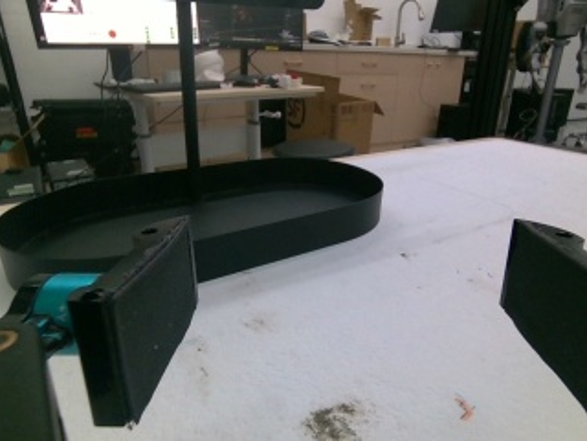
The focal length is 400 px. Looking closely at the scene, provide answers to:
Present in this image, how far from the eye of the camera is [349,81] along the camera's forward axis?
284.7 cm

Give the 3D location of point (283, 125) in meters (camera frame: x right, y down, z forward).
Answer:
(-0.064, -0.630, 2.662)

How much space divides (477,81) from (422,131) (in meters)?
2.04

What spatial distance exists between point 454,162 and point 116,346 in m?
0.55

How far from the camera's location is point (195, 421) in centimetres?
16.1

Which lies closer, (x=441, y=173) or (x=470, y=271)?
(x=470, y=271)

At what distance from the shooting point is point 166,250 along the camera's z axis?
87mm

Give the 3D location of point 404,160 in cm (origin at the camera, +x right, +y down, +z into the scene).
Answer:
(15.6, -8.3, 55.0)

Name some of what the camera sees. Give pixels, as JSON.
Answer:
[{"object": "tray", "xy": [197, 215]}]

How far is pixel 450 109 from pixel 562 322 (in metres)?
3.40

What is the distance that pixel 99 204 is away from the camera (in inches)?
13.78

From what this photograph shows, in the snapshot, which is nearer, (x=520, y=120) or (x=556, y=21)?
(x=556, y=21)

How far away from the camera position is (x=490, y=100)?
1.39 meters

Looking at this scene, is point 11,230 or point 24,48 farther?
point 24,48

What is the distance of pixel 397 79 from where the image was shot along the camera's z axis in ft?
10.00

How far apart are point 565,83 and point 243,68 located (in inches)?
134.23

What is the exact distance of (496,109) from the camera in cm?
141.2

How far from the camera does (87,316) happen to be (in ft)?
0.21
